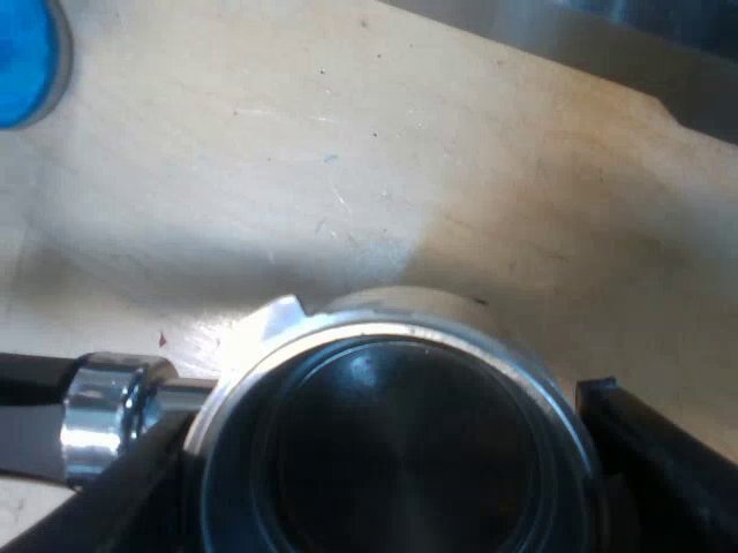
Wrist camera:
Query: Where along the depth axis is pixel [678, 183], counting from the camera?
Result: Estimated at 19.5 centimetres.
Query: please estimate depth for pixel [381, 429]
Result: I'd say 11.9 centimetres.
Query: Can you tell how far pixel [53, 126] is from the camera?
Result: It's about 22.4 centimetres away.
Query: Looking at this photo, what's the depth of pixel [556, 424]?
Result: 9.8 centimetres.
